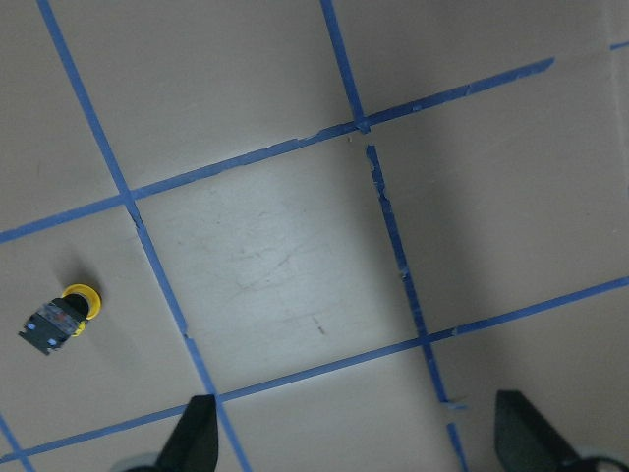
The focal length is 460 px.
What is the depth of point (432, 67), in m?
0.420
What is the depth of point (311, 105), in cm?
42.7
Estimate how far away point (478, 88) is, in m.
0.425
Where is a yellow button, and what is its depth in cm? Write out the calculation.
Location: (61, 316)
Edges: (29, 342), (97, 294)
Size in pixels = sqrt((97 - 29)^2 + (342 - 294)^2) = 83 px
Physical size ≈ 7.9 cm
Distance from the camera = focal length * physical size / size in pixels = 460 * 7.9 / 83 = 43.8 cm
